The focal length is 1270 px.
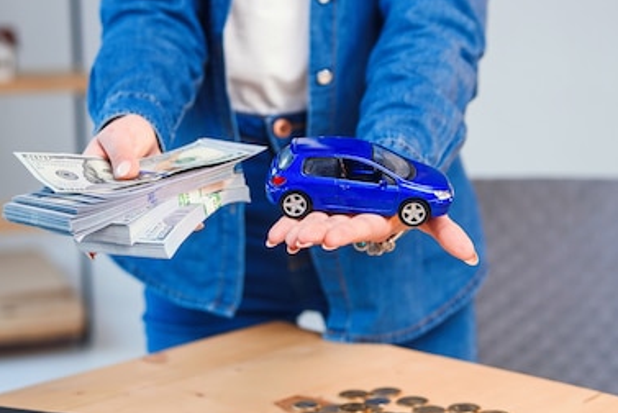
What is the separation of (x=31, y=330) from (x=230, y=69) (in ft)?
7.77

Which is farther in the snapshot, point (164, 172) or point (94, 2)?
point (94, 2)

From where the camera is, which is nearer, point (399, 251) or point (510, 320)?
point (399, 251)

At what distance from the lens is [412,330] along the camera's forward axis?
1.43 meters

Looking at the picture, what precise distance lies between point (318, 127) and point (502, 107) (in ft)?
10.2

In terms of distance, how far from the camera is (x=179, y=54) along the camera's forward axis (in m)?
1.36

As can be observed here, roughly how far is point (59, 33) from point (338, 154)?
137 inches

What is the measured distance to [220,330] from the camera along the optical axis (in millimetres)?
1530

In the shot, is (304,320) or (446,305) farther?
(304,320)

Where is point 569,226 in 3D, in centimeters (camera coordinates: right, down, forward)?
(39, 3, 190)

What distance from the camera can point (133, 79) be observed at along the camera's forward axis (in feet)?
4.29

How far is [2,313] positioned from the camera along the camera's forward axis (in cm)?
365

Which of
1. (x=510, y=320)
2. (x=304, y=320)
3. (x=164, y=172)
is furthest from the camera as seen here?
(x=304, y=320)

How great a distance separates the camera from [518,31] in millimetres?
4406

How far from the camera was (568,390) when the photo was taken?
125 cm

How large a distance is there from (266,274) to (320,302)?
0.07 metres

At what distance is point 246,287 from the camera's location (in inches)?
58.8

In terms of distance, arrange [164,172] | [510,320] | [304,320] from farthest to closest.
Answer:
[304,320]
[510,320]
[164,172]

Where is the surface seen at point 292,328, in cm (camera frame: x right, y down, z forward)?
(-2, 14, 148)

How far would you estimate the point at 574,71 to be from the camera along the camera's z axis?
14.7 feet

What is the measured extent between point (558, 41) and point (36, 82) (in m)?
1.83

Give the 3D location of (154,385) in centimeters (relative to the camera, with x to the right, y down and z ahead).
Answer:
(-15, 18, 127)

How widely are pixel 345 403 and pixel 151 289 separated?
40 centimetres
